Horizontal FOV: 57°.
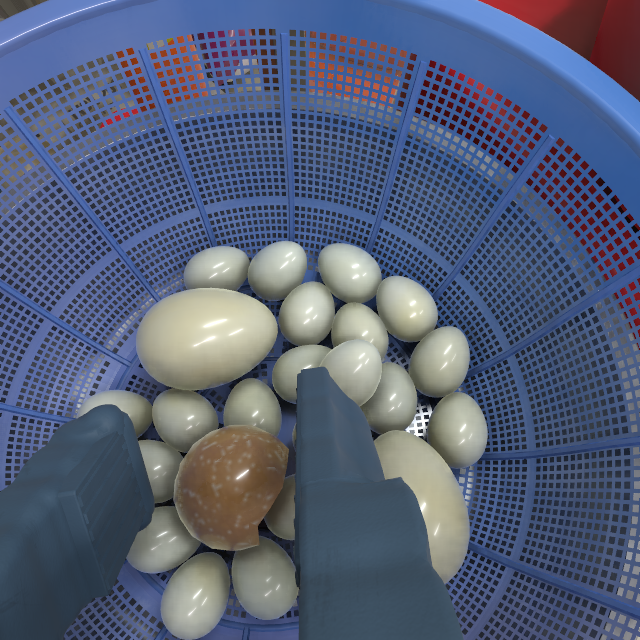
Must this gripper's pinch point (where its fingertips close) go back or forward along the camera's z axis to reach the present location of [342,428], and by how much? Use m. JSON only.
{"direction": "back", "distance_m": 0.041}

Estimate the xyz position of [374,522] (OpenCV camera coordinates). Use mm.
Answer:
(9, 35, 102)

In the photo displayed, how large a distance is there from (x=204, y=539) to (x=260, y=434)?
4.0cm

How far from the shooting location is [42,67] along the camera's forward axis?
19.7 centimetres

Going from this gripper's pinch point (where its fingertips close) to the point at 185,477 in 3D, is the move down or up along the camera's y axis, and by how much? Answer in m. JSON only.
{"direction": "down", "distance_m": 0.022}

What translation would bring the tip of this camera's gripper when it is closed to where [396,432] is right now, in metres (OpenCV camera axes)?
(0.034, 0.009, 0.031)

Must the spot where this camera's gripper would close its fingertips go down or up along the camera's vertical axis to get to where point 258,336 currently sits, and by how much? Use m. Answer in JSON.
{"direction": "up", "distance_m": 0.026}

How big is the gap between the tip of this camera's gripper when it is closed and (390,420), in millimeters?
48

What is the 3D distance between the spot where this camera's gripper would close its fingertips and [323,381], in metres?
0.03

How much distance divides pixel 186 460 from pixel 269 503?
0.03m

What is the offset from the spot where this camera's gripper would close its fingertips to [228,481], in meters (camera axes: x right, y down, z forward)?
(-0.026, 0.022, 0.009)

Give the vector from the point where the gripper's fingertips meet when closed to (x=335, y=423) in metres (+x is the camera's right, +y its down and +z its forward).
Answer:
(0.009, -0.007, -0.044)

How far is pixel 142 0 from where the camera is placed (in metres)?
0.20

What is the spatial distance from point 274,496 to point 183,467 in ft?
0.11

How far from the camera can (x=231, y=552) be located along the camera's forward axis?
0.24 m

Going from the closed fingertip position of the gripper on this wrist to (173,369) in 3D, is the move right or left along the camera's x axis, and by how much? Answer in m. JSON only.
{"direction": "left", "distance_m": 0.050}

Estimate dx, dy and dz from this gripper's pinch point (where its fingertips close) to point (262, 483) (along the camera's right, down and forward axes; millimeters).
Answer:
(-15, 23, 12)

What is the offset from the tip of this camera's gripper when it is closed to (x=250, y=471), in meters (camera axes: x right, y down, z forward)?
(-0.019, 0.019, 0.011)

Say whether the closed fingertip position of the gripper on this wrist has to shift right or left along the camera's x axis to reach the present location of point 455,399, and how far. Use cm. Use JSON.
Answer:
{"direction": "right", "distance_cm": 5.8}

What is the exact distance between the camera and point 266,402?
0.23m
